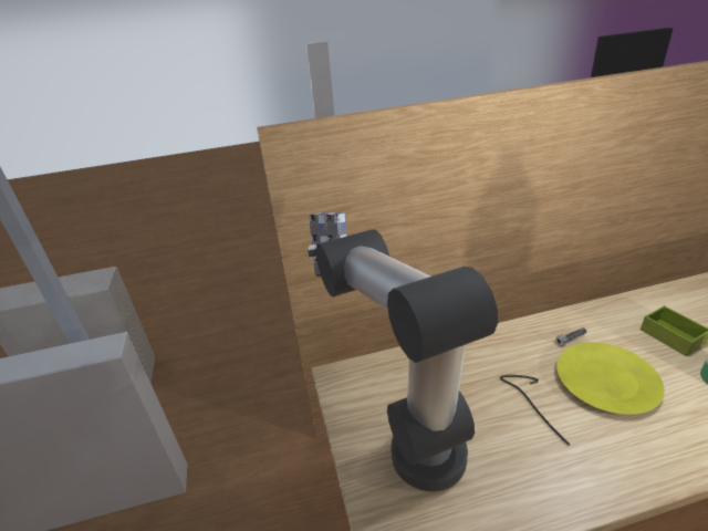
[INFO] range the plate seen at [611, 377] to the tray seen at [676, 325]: 270 mm
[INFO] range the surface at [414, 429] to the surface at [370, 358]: 364 mm
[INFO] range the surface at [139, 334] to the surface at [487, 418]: 1699 mm
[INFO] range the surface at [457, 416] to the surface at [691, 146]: 1355 mm
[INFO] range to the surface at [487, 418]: 955 mm
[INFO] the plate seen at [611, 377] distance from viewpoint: 1015 mm
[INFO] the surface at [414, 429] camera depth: 770 mm
